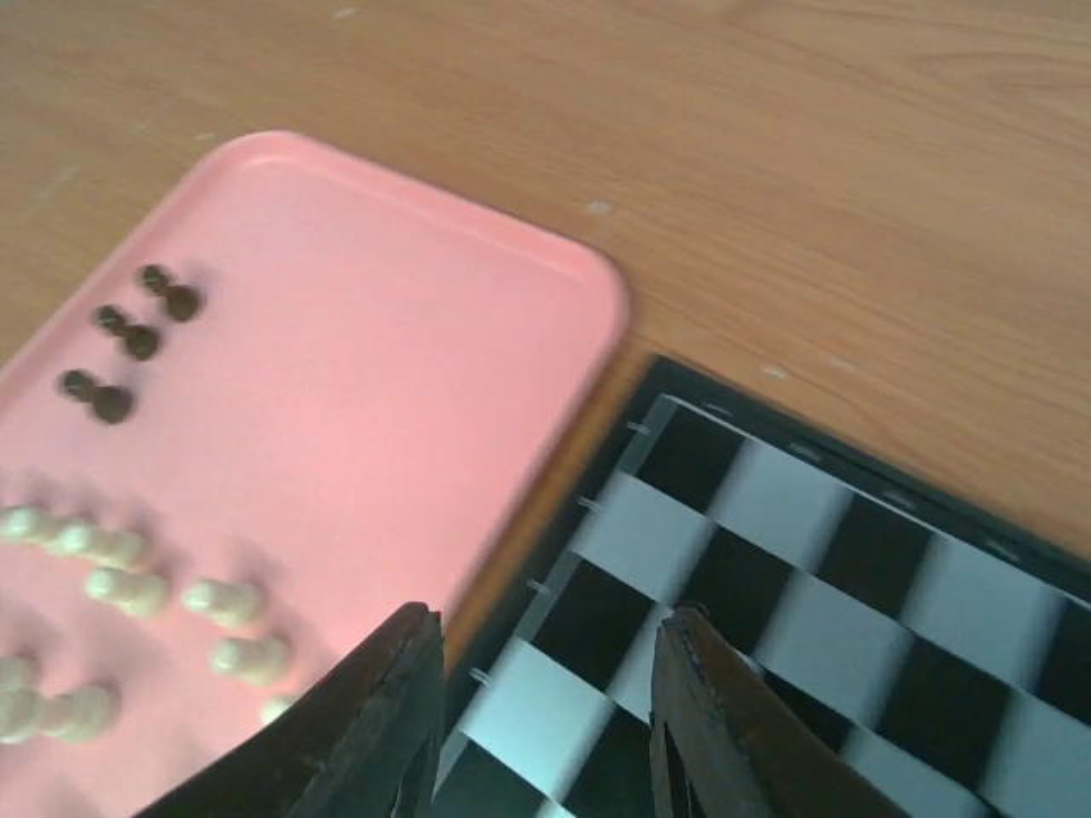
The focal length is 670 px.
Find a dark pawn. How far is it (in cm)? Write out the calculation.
Location: (179, 299)
Opposite edges: (146, 266), (194, 314)
Size in the image = sqrt((194 - 146)^2 + (314 - 266)^2) = 68 px
Actual size: about 2.7 cm
Depth = focal length * actual size / size in the image = 670 * 2.7 / 68 = 26.6 cm
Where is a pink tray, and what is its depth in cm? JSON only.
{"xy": [334, 438], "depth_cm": 25.8}
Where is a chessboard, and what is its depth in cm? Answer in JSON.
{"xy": [917, 626], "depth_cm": 19.6}
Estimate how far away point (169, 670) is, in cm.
22.8
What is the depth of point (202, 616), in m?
0.234
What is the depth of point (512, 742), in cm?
19.7
